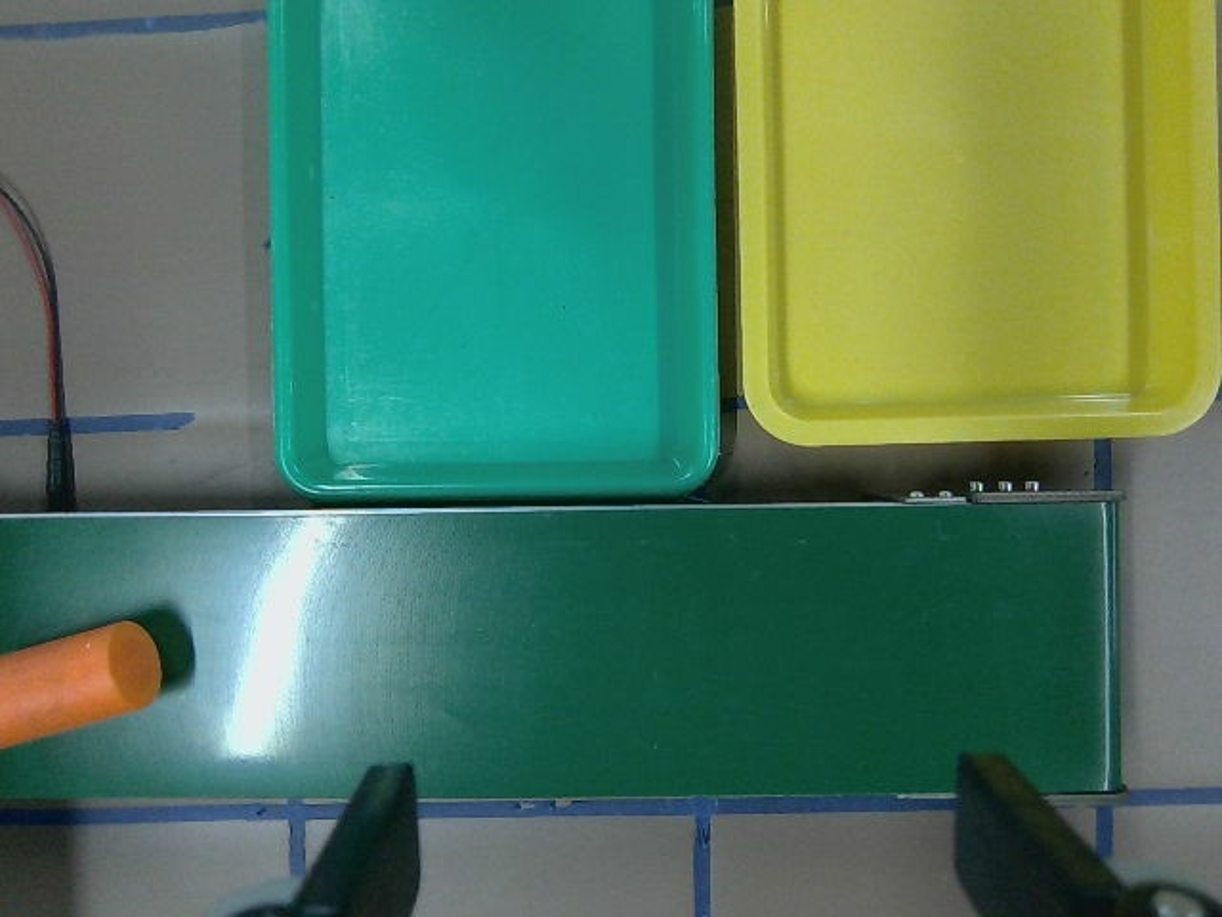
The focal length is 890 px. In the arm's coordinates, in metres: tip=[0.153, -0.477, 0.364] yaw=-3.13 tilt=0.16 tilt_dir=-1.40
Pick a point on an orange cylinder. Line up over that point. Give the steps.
Orange cylinder: at (90, 677)
Spot straight below the gripper: (656, 596)
Gap right in the image ≈ -0.281 m
Gap up in the image ≈ -0.031 m
Image right, in the arm's axes = (cos(yaw), sin(yaw)) = (cos(-3.13), sin(-3.13)) = (-1.000, -0.012)
Image up, in the arm's axes = (-sin(yaw), cos(yaw)) = (0.012, -1.000)
Move = gap right · image right + gap up · image up = -0.281 · (-1.000, -0.012) + (-0.031) · (0.012, -1.000) = (0.281, 0.034) m
New position = tip + move = (0.153, -0.477) + (0.281, 0.034) = (0.434, -0.443) m
Length of the move = √(0.281² + 0.034²) = 0.283 m
Lined up before moving (within 0.02 m)? 0.283 ≥ 0.02, so no
